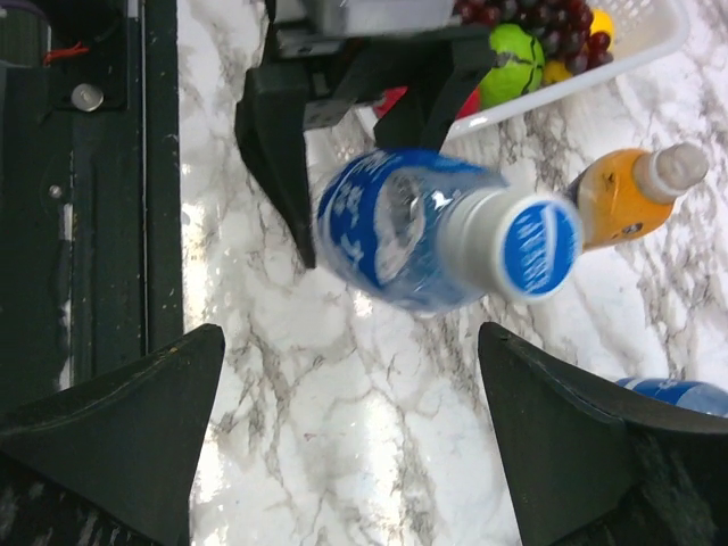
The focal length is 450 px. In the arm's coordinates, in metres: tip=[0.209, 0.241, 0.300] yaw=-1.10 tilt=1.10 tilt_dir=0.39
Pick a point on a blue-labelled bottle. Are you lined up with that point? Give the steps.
Blue-labelled bottle: pixel (423, 228)
Spot straight below the gripper: (320, 362)
Error right in the image ≈ 0.023 m
Error up in the image ≈ 0.031 m
Image right, in the arm's axes = (cos(yaw), sin(yaw)) = (cos(-1.10), sin(-1.10)) = (0.454, -0.891)
Image up, in the arm's axes = (-sin(yaw), cos(yaw)) = (0.891, 0.454)
Move = error right · image right + error up · image up = 0.023 · (0.454, -0.891) + 0.031 · (0.891, 0.454) = (0.038, -0.006) m
Goal = tip + move = (0.209, 0.241) + (0.038, -0.006) = (0.247, 0.235) m
Distance to move = √(0.038² + (-0.006)²) = 0.038 m
Lined up (within 0.02 m)? 0.038 ≥ 0.02, so no
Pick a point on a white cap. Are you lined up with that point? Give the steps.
White cap: pixel (512, 241)
Spot straight below the gripper: (320, 362)
Error right in the image ≈ 0.037 m
Error up in the image ≈ 0.018 m
Image right, in the arm's axes = (cos(yaw), sin(yaw)) = (cos(-1.10), sin(-1.10)) = (0.454, -0.891)
Image up, in the arm's axes = (-sin(yaw), cos(yaw)) = (0.891, 0.454)
Move = error right · image right + error up · image up = 0.037 · (0.454, -0.891) + 0.018 · (0.891, 0.454) = (0.033, -0.025) m
Goal = tip + move = (0.209, 0.241) + (0.033, -0.025) = (0.242, 0.216) m
Distance to move = √(0.033² + (-0.025)²) = 0.041 m
Lined up (within 0.02 m)? 0.041 ≥ 0.02, so no
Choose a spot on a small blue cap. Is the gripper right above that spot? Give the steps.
Small blue cap: pixel (542, 247)
Spot straight below the gripper: (320, 362)
Error right in the image ≈ 0.046 m
Error up in the image ≈ 0.017 m
Image right, in the arm's axes = (cos(yaw), sin(yaw)) = (cos(-1.10), sin(-1.10)) = (0.454, -0.891)
Image up, in the arm's axes = (-sin(yaw), cos(yaw)) = (0.891, 0.454)
Move = error right · image right + error up · image up = 0.046 · (0.454, -0.891) + 0.017 · (0.891, 0.454) = (0.036, -0.033) m
Goal = tip + move = (0.209, 0.241) + (0.036, -0.033) = (0.245, 0.208) m
Distance to move = √(0.036² + (-0.033)²) = 0.049 m
Lined up (within 0.02 m)? 0.049 ≥ 0.02, so no
